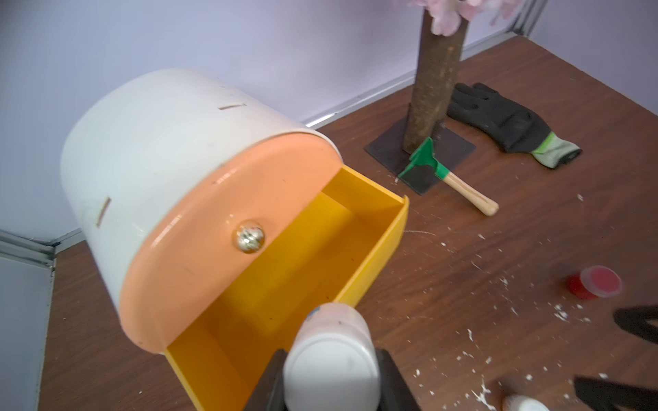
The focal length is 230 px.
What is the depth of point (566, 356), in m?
0.28
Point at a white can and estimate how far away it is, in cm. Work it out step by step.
Pixel: (330, 367)
Edges: (287, 356), (376, 356)
Apparent span = 376 − 287 = 89 px
Real span ≈ 2.9 cm
Distance = focal length × real span / apparent span = 230 × 2.9 / 89 = 7.5 cm
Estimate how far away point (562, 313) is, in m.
0.30
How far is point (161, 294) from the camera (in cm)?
14.6
